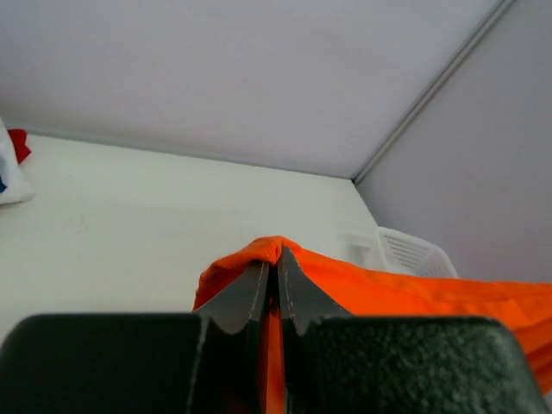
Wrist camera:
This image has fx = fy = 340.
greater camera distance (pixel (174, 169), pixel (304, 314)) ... pixel (174, 169)
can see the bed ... no
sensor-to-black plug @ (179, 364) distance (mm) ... not in the image
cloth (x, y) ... (414, 289)
